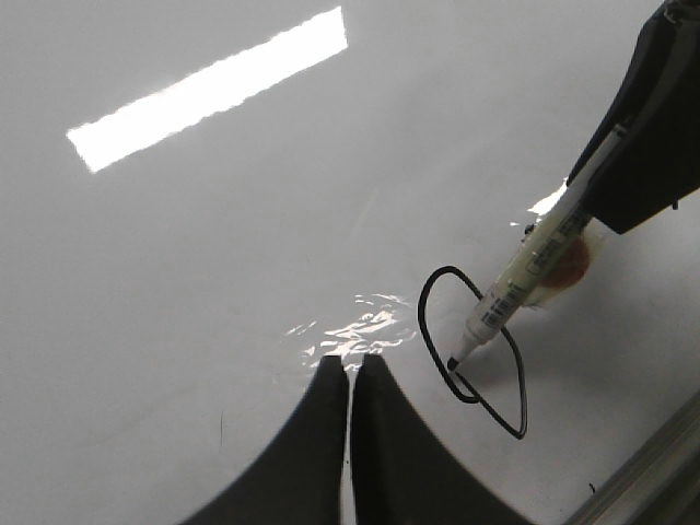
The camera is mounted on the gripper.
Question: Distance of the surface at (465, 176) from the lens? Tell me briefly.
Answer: Along the camera's viewing axis, the surface at (465, 176) is 302 mm out.

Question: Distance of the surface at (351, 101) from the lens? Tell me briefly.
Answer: Along the camera's viewing axis, the surface at (351, 101) is 302 mm out.

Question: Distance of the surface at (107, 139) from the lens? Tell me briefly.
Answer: Along the camera's viewing axis, the surface at (107, 139) is 272 mm out.

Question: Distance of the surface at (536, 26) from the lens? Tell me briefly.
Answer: Along the camera's viewing axis, the surface at (536, 26) is 343 mm out.

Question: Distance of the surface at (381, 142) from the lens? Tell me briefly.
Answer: Along the camera's viewing axis, the surface at (381, 142) is 298 mm out.

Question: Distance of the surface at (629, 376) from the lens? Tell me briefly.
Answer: Along the camera's viewing axis, the surface at (629, 376) is 286 mm out.

